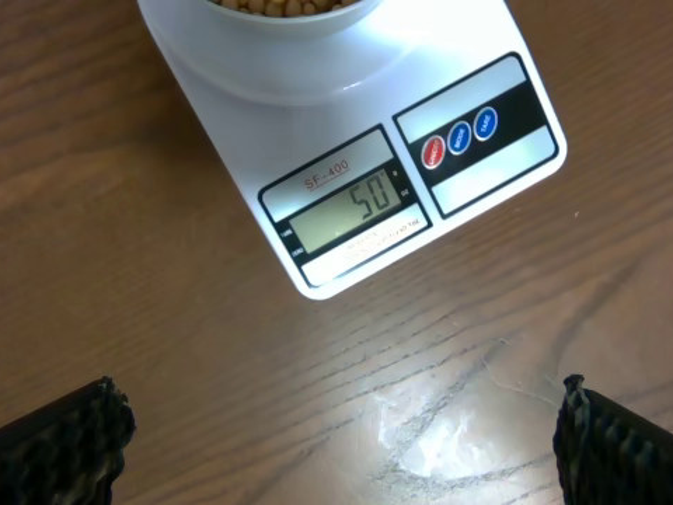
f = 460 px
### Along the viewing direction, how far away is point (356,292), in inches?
9.4 inches

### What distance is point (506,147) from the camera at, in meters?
0.219 meters

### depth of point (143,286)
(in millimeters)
238 millimeters

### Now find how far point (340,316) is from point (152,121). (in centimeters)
13.9 centimeters

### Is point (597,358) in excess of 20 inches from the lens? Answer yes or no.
no

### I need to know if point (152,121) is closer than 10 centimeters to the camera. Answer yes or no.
no

